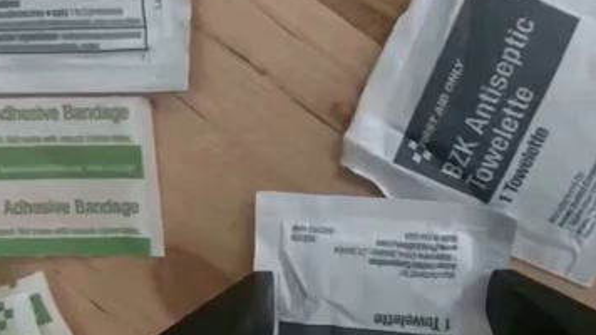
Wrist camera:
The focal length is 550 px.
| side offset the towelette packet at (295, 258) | left 1.9 cm |
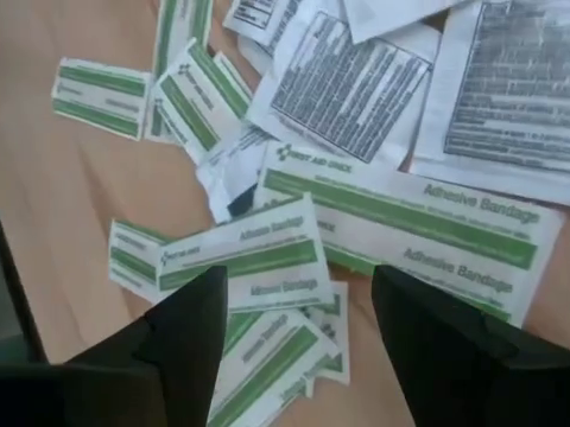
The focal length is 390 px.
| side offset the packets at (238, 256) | left 2.3 cm |
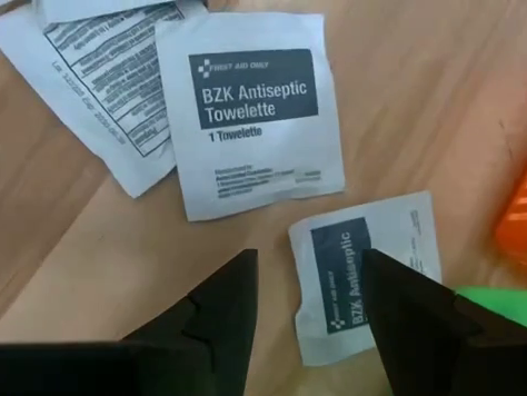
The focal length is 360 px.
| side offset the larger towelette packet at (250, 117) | left 1.9 cm |
